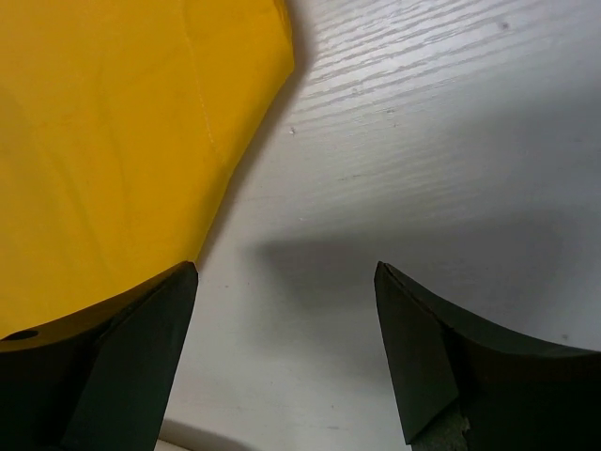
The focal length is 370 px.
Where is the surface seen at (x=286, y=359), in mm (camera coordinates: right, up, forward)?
(-7, -67, 193)

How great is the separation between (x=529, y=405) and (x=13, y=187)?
0.286m

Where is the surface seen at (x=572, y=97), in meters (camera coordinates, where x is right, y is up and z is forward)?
(0.083, 0.041, 0.111)

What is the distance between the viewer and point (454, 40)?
0.117 m

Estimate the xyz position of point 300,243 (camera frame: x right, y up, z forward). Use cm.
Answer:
(0.0, -0.6, 16.6)

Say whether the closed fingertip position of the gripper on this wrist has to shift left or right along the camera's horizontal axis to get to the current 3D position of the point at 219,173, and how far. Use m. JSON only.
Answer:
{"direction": "left", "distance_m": 0.031}

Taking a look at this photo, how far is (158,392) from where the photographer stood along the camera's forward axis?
11.1cm

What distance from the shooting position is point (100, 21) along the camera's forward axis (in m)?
0.164

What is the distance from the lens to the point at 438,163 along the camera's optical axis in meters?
0.132

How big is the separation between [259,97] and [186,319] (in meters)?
0.092

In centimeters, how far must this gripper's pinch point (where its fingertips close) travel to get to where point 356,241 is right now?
3.2

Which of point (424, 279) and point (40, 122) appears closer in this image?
point (424, 279)

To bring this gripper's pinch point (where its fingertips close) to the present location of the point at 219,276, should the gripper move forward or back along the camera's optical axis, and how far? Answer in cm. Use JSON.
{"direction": "forward", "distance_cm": 4.2}

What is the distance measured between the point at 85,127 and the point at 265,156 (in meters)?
0.105

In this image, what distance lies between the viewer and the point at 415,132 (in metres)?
0.131

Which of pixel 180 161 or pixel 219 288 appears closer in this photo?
pixel 180 161

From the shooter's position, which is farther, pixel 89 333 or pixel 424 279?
pixel 424 279

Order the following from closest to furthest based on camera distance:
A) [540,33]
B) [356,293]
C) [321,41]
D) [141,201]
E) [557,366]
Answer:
[557,366], [540,33], [321,41], [356,293], [141,201]

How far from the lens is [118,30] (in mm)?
163

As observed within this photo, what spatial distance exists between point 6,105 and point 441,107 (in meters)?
0.233

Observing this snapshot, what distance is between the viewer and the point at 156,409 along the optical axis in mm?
110

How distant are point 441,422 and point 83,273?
23.2cm

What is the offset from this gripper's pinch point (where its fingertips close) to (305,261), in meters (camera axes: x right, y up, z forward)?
(0.009, 0.003, 0.019)

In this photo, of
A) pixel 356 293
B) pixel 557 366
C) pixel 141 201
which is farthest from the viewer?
pixel 141 201

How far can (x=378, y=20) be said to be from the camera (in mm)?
124

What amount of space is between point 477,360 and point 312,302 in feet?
0.371

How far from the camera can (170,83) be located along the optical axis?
162 millimetres
